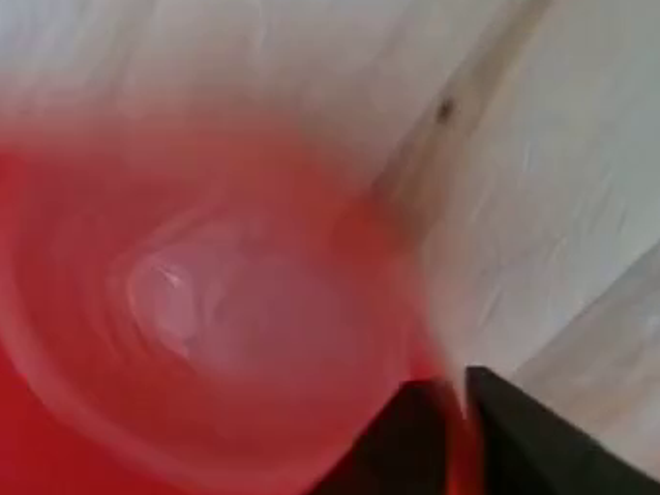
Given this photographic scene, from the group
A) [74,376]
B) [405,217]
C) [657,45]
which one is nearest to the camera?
[657,45]

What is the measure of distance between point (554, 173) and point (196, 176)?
0.062m

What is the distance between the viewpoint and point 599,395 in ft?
0.399

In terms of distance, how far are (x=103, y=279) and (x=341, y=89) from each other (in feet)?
0.203

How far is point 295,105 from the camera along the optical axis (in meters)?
0.105

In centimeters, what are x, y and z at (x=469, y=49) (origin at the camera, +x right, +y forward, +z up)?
(2.1, 9.5, 3.0)

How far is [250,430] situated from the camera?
0.447ft

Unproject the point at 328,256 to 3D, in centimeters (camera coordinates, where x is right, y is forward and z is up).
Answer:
(0.0, 11.6, -0.2)

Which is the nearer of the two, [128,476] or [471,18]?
[471,18]

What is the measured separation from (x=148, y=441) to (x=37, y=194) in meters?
0.059

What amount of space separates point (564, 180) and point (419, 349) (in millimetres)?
42

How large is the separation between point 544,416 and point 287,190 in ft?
0.190

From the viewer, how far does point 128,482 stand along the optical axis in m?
0.143

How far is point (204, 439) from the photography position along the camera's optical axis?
140 millimetres

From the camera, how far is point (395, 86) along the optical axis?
100 mm

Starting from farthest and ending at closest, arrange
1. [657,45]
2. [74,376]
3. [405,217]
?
[74,376] → [405,217] → [657,45]

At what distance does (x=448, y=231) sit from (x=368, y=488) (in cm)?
5.7

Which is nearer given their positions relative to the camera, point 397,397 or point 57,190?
point 397,397

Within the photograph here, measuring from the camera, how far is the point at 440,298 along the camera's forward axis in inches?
4.61

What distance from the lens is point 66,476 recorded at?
0.142 meters

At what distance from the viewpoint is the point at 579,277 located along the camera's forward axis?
0.110 m

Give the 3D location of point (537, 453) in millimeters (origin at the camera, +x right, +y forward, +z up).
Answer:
(24, 69, -24)

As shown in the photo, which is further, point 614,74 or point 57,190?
point 57,190
